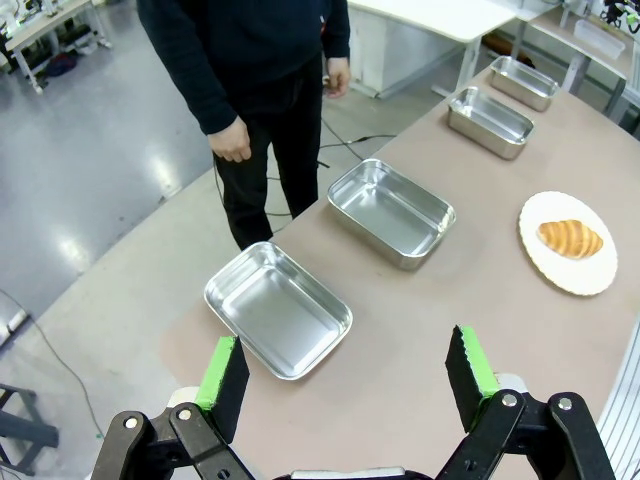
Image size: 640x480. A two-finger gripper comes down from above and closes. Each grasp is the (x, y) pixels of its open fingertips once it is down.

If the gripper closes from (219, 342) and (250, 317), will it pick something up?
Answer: Yes

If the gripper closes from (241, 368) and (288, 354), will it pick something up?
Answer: No

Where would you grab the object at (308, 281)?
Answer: [[240, 351], [255, 337]]

